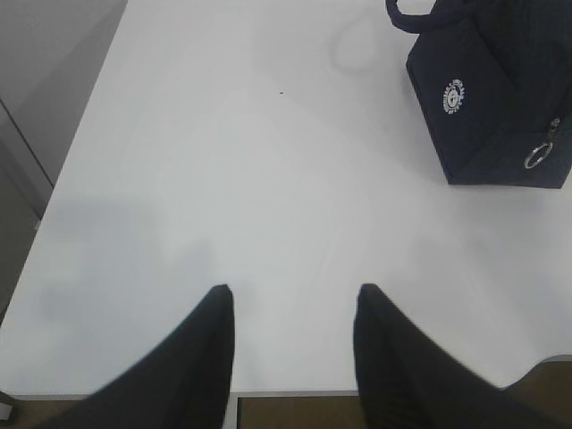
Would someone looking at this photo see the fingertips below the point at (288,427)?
No.
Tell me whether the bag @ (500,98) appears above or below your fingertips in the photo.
The bag @ (500,98) appears above the fingertips in the photo.
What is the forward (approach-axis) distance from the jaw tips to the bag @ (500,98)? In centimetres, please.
Around 25 cm to go.
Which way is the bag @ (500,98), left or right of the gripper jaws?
Confirmed: right.
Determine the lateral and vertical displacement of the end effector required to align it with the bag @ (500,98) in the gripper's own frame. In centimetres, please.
You'd move 16 cm to the right and 3 cm up.
